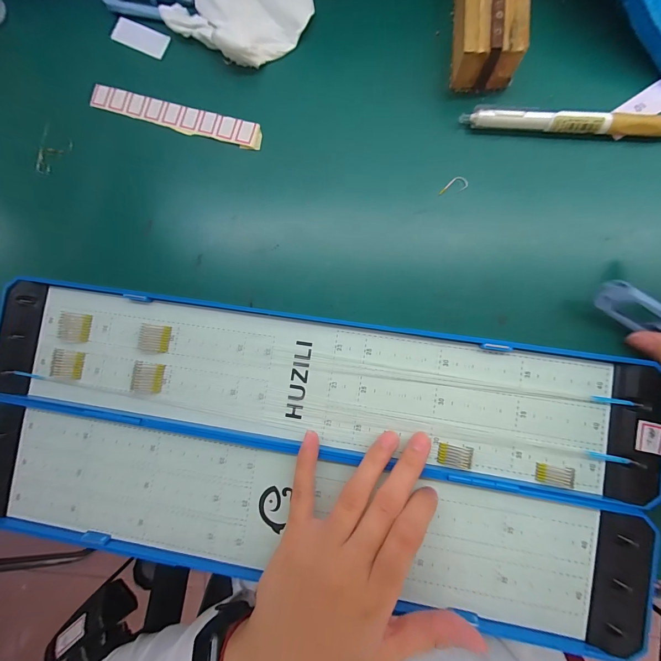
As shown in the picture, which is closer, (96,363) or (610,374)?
(610,374)

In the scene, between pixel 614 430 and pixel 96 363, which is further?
pixel 96 363

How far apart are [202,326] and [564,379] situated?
0.799 feet

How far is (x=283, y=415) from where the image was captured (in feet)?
0.705

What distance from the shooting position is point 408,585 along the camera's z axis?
203 millimetres

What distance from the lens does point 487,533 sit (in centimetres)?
20.0

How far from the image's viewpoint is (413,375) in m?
0.209

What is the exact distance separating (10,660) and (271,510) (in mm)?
1872

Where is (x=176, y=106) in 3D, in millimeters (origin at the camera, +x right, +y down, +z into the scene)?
(-116, -169, 237)

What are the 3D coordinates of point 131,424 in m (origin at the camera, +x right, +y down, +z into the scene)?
(-0.139, 0.066, 0.219)

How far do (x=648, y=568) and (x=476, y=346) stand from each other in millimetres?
160

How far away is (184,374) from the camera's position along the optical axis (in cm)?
22.3

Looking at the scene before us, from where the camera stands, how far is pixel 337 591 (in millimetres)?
166

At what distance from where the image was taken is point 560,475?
0.193 meters

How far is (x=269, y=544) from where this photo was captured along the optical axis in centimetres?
21.0

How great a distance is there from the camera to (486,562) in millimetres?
199

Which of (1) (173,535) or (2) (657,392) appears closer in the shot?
(2) (657,392)

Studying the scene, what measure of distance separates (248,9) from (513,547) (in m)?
0.400

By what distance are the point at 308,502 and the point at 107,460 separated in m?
0.151

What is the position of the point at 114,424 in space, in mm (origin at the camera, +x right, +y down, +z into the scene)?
(-153, 67, 222)

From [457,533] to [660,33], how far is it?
33.7 cm
